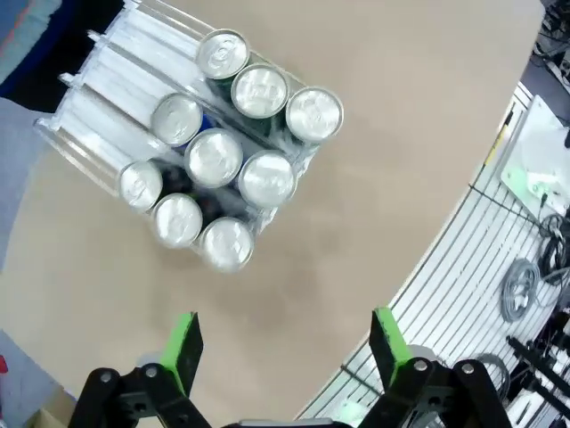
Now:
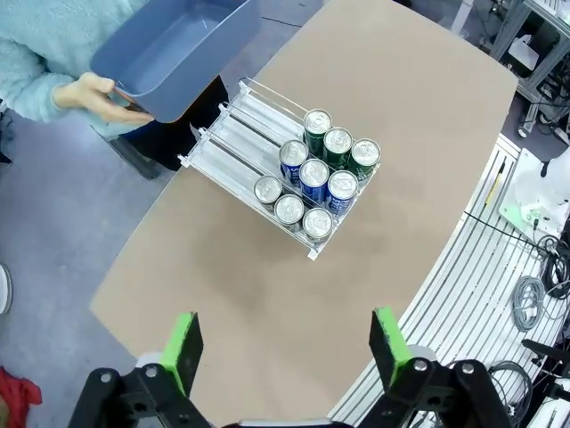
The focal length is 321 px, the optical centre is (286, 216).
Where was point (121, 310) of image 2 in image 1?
[23, 323]
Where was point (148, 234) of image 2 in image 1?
[28, 230]
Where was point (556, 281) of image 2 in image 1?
[553, 266]
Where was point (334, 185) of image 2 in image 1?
[248, 182]
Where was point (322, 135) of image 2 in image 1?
[231, 82]
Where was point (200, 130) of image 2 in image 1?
[66, 76]
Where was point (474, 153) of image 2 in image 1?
[484, 104]
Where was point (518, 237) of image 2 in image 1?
[519, 212]
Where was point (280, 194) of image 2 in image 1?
[161, 195]
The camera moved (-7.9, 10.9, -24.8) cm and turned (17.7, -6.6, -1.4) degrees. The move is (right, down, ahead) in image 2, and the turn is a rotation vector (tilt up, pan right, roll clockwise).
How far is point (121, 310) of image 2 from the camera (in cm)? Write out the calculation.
Match in image 1: (23, 323)
Lens distortion: too large to triangulate
Estimated depth ≈ 67.1 cm
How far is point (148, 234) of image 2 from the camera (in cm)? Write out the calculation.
Match in image 1: (28, 230)
Lens distortion: too large to triangulate
Estimated depth ≈ 70.0 cm
